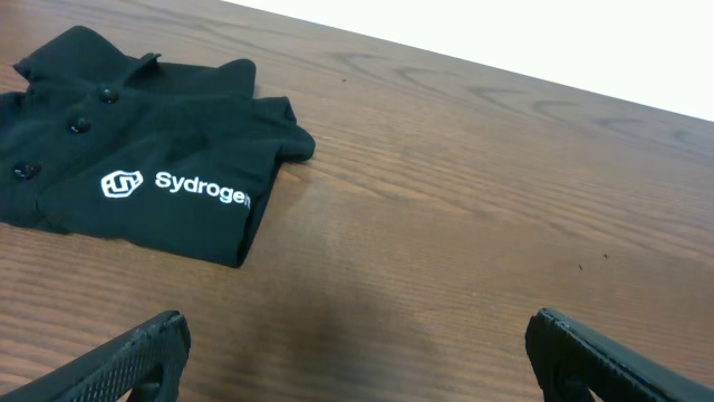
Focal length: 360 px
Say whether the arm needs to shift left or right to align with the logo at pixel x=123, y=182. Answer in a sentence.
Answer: Horizontally, the logo at pixel x=123, y=182 is offset from the gripper to the left.
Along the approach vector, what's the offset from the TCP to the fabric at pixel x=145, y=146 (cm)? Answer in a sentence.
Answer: Along the gripper's pointing direction, the fabric at pixel x=145, y=146 lies ahead of the fingertips by 16.5 centimetres.
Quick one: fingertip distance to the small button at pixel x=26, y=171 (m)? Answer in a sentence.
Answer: The straight-line distance between the gripper tips and the small button at pixel x=26, y=171 is 0.233 metres.
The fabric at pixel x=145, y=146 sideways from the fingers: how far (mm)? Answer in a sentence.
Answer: With respect to the gripper tips, the lateral displacement of the fabric at pixel x=145, y=146 is 146 millimetres to the left.
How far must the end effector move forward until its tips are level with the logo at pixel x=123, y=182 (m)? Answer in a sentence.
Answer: Along the tool axis, the logo at pixel x=123, y=182 sits beyond the tool tip by 0.133 metres.
